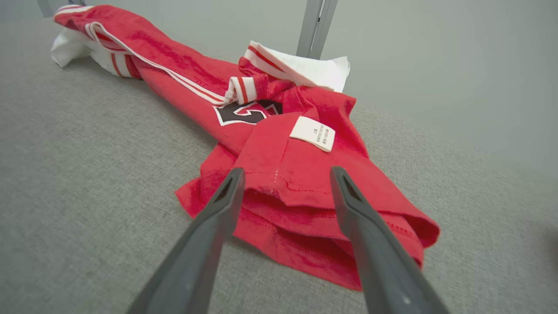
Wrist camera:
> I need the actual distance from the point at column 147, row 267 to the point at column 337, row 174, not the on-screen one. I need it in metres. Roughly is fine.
0.12
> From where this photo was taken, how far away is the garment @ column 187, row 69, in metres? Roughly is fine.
0.21
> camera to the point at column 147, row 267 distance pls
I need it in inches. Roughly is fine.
5
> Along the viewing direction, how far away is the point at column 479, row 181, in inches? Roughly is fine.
9
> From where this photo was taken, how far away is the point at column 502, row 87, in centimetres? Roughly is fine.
47
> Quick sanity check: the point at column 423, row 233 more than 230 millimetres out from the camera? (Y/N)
N
